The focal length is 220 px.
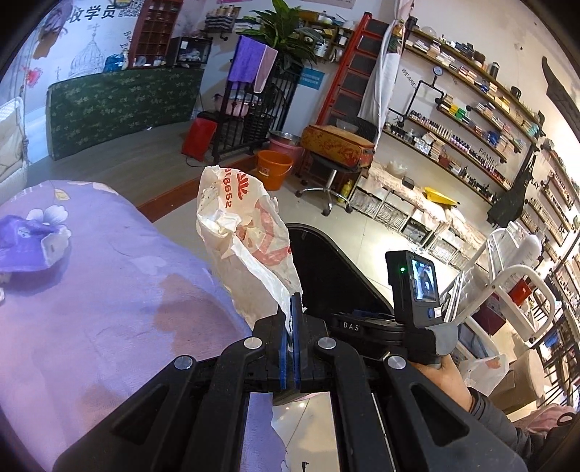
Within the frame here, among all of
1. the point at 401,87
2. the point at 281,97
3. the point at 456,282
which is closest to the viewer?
the point at 456,282

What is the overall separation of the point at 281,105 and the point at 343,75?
0.728 m

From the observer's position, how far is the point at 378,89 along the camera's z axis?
134.7 centimetres

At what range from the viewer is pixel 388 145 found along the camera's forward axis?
1.771 m

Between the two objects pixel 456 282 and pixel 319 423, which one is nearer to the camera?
pixel 319 423

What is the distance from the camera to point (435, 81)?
49.34 inches

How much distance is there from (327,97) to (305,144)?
0.607 m

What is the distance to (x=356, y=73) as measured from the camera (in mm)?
1439

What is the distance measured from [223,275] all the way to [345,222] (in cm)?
165.9

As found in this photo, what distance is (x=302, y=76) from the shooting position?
1754 mm

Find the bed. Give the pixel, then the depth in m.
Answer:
(109, 291), 0.168 m

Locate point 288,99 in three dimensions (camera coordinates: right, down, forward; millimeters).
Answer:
(-32, -1460, 1914)

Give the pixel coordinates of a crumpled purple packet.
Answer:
[31,243]

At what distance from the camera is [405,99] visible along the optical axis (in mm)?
1495

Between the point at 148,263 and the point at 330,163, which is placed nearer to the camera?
the point at 148,263

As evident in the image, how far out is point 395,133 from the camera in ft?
5.470

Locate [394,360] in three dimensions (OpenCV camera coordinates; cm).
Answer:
(3.6, 4.1, 6.5)

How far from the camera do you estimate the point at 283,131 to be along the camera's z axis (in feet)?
7.045

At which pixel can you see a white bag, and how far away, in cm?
(247, 240), 12.9 cm

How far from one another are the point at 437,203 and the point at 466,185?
0.370 meters
